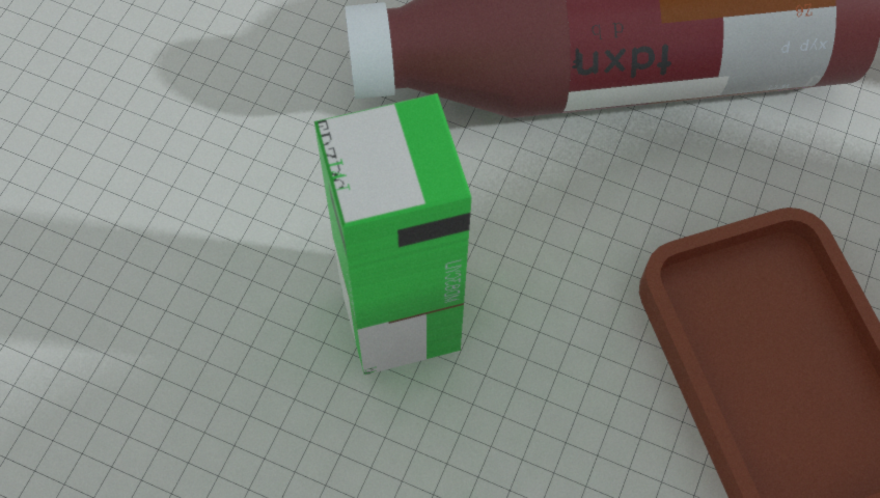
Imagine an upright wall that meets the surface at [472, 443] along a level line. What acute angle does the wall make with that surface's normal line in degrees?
0

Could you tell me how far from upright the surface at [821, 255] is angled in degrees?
2

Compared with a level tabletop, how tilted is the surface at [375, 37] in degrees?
21

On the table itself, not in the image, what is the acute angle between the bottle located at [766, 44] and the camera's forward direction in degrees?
82

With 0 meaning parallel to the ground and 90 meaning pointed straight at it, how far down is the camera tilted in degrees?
64

